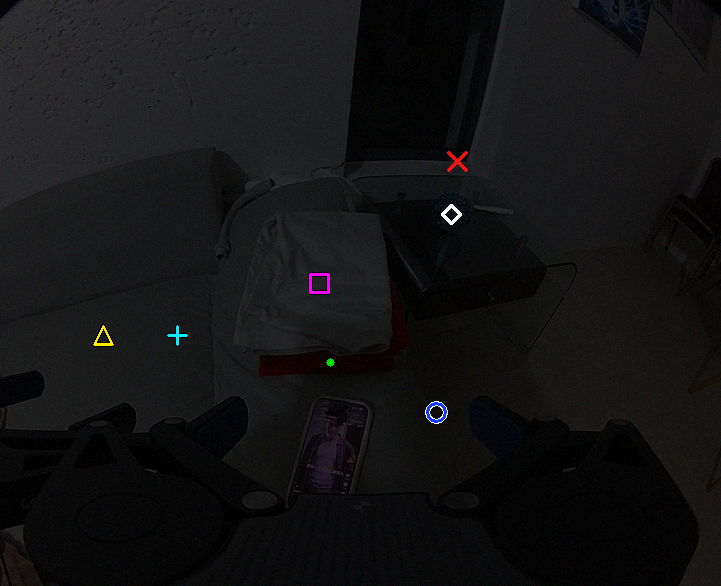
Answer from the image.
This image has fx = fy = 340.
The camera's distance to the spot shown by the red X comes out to 113 centimeters.
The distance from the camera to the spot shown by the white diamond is 73 centimeters.
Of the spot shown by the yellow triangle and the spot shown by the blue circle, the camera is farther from the spot shown by the blue circle.
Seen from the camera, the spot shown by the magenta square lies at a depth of 51 centimeters.
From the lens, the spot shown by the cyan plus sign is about 57 centimeters away.
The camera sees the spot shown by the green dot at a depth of 47 centimeters.
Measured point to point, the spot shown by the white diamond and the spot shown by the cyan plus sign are 62 centimeters apart.
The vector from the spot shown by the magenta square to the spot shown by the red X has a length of 88 centimeters.
